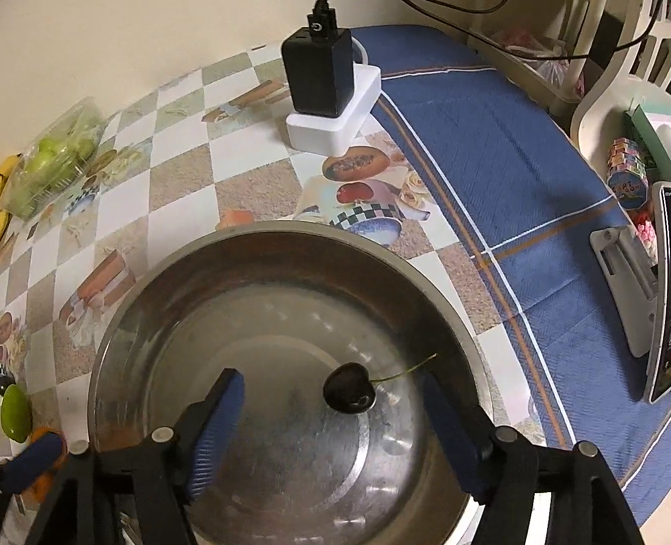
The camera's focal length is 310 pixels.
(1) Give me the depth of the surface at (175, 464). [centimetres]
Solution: 6 centimetres
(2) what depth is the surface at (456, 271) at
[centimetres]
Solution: 19 centimetres
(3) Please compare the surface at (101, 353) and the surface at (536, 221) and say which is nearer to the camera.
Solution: The surface at (101, 353)
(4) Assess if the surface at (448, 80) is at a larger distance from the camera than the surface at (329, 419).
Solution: Yes
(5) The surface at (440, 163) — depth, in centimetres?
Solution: 23 centimetres
